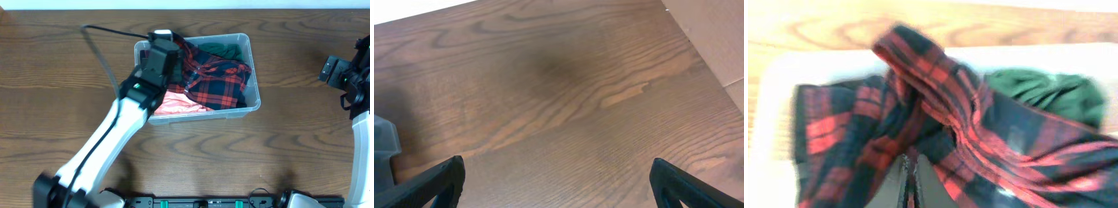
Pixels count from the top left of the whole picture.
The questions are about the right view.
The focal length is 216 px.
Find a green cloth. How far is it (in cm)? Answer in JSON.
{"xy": [1044, 92], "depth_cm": 25.7}
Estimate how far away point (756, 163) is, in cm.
28.2
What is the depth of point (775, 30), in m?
0.373
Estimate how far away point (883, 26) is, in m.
0.399
